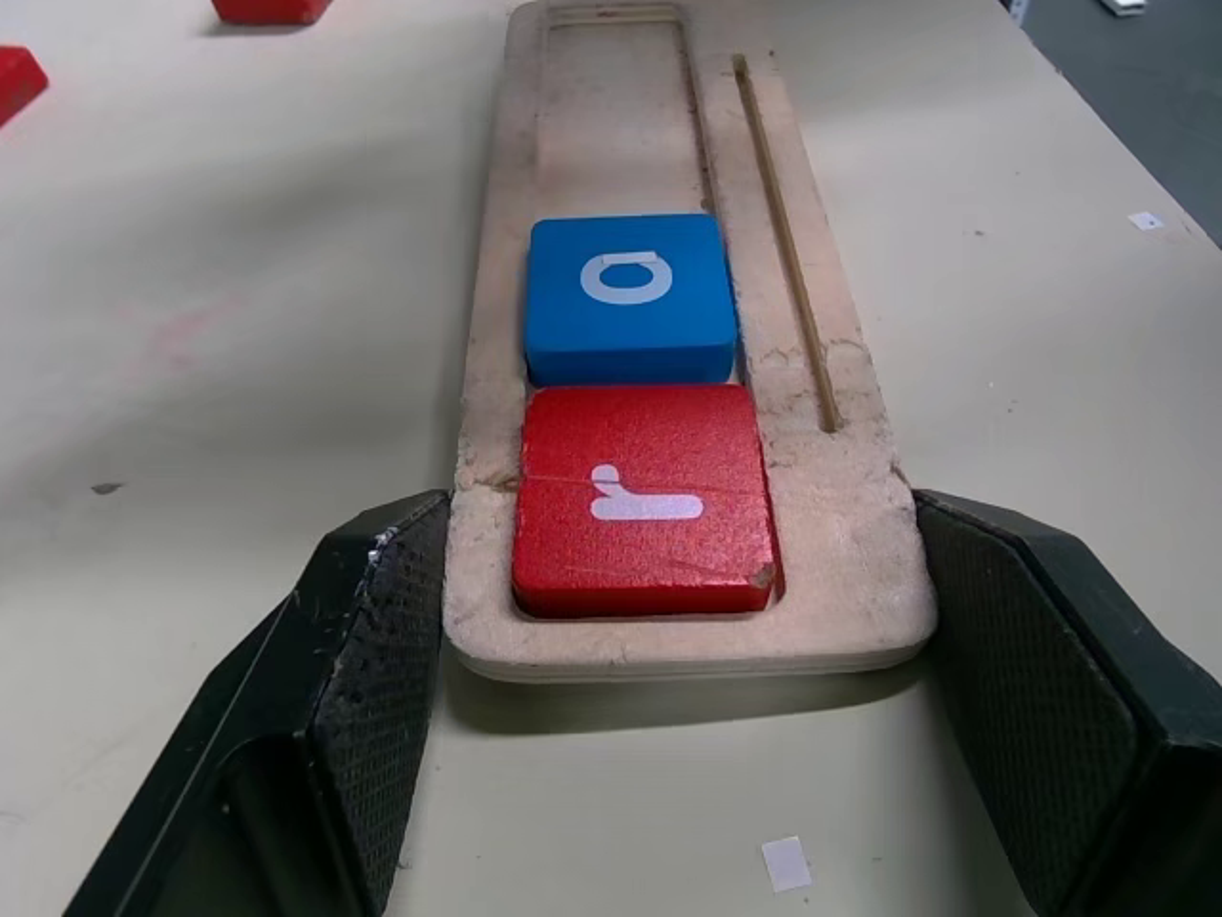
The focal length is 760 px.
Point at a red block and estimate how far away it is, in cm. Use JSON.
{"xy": [642, 495], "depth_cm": 9.3}
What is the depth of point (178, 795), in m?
0.06
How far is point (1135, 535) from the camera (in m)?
0.10
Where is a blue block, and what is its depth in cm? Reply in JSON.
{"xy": [631, 300], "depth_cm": 11.2}
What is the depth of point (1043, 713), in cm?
7.0
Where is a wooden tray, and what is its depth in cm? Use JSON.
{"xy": [634, 109], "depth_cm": 16.2}
